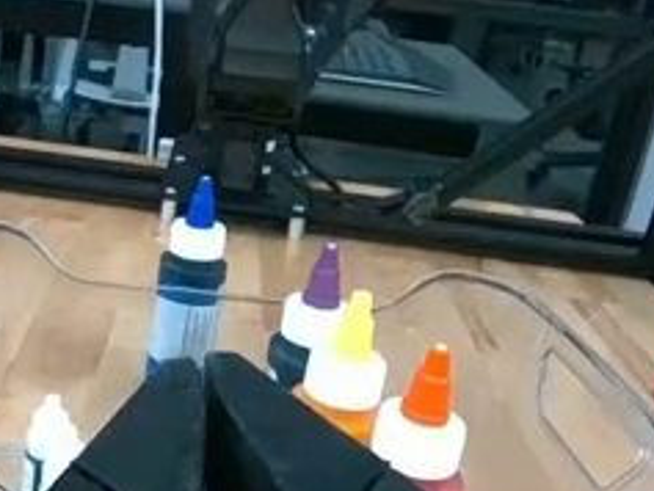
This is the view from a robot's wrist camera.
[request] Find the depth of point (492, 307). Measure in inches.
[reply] 26.9in
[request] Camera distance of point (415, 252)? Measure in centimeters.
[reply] 77.5cm
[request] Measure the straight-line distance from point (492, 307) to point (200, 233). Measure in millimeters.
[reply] 303mm
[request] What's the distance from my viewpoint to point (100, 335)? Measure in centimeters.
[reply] 51.9cm
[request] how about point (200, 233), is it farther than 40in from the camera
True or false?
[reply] false
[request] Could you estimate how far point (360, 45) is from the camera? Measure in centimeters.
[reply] 140.1cm
